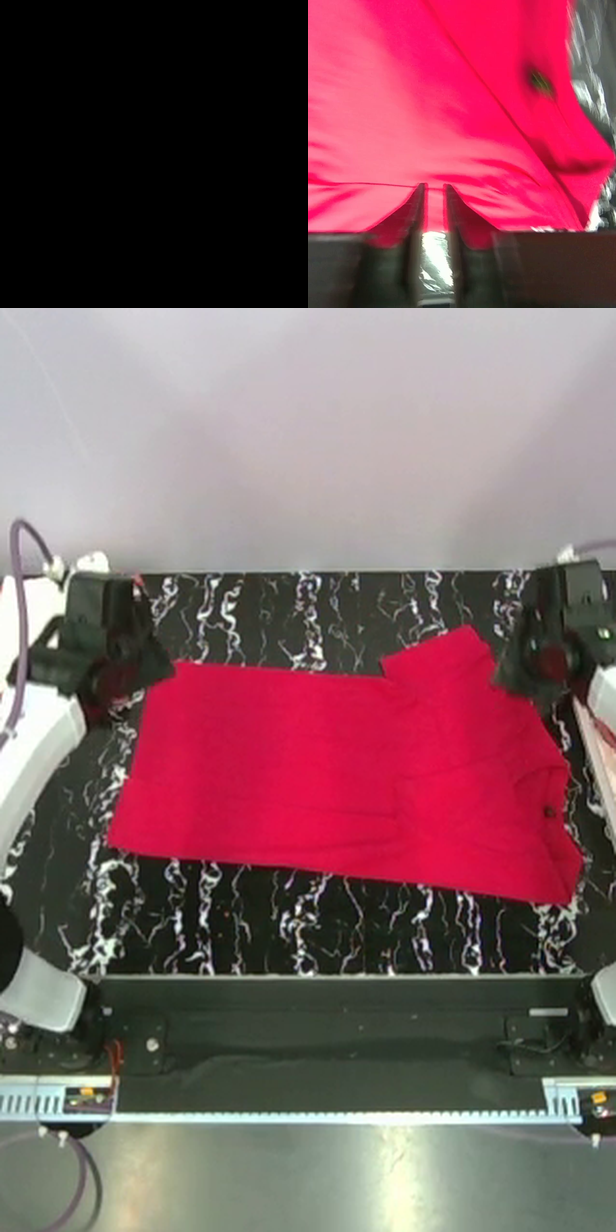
fingertips to the red cloth seen at (391,96), forward component along the gripper's pointing direction only? No need to be exact. Answer in a sentence. The forward offset of the red cloth seen at (391,96) from the gripper's fingertips along the gripper's pointing direction is 83 millimetres.
In order to align with the red cloth seen at (391,96), should the arm translate left or right? Answer in a sentence. Relative to the gripper, the red cloth seen at (391,96) is on the left.
